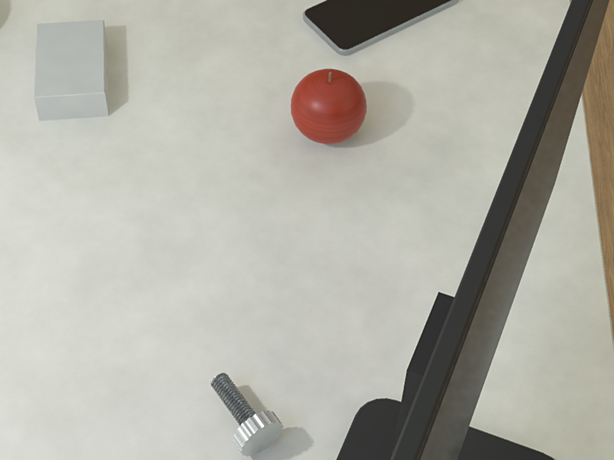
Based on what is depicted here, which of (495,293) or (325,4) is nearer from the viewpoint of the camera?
(495,293)

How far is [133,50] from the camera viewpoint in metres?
1.16

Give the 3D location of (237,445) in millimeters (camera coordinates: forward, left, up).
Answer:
(865, 52, -163)

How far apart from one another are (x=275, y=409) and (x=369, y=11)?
475mm

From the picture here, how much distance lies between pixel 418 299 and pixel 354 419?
0.444ft

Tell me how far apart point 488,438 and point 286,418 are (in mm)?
158

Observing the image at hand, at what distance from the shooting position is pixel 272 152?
1.08 metres

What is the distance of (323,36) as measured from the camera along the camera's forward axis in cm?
117.0

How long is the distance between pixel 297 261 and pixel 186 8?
35.0 cm

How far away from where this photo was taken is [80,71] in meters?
1.09

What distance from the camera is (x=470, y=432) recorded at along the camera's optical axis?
888 millimetres

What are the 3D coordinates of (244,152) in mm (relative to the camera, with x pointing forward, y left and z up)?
(1077, 59, 73)

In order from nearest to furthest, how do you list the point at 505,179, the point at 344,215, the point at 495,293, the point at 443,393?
the point at 443,393 < the point at 505,179 < the point at 495,293 < the point at 344,215

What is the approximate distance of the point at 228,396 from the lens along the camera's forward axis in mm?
884

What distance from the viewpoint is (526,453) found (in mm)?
878

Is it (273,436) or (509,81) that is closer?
(273,436)

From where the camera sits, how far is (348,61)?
1157 mm

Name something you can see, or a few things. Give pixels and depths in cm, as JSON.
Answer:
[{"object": "box", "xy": [71, 70], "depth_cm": 109.4}]
